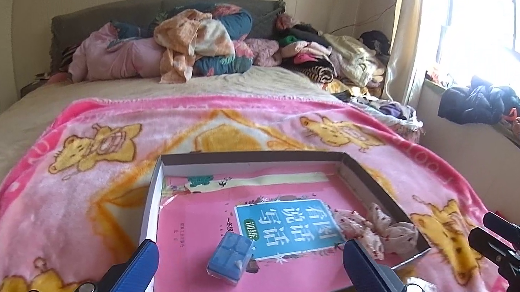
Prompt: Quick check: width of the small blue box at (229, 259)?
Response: 1.3in

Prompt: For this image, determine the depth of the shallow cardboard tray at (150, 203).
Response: 9.0in

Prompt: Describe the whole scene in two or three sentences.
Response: A shallow open box with a pink inside sits on a bed covered by a pink blanket with cartoon animals. Inside it are a small blue object and some crumpled pale fabric. Clothes and bedding are piled at the head of the bed, and bright light comes in through a window on the right.

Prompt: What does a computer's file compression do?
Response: It encodes data so that a file takes up less storage space.

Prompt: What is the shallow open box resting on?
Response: A pink blanket on a bed

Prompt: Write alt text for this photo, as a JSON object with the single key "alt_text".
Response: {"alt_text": "An open box with a few small items on a bed, with heaps of clothes and bedding behind it"}

